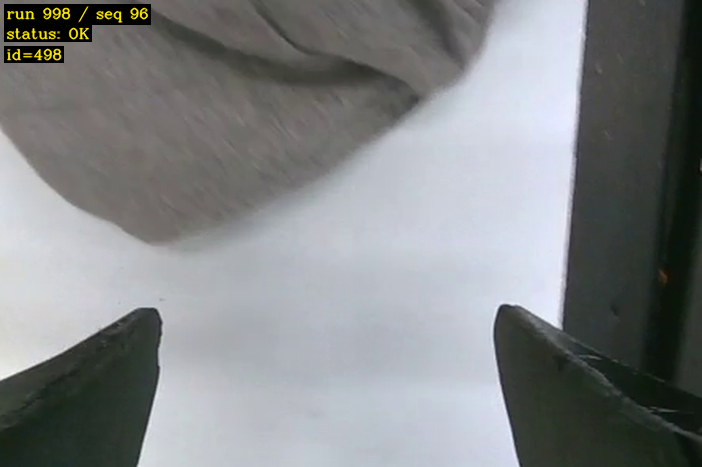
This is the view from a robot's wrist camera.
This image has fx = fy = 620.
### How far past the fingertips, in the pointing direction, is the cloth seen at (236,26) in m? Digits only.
0.083

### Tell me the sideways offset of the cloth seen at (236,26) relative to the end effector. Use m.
left by 0.027

